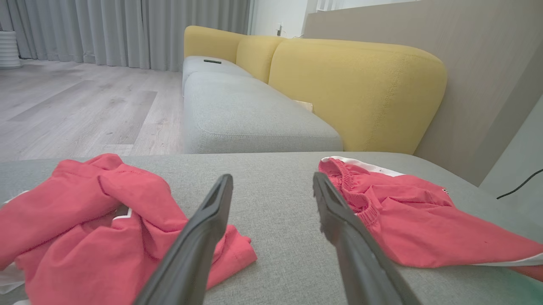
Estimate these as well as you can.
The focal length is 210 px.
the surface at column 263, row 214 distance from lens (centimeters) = 27
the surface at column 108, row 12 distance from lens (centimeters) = 262
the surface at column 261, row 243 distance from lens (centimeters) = 24
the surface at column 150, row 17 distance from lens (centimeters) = 282
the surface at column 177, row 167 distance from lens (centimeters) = 35
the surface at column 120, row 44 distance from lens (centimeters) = 281
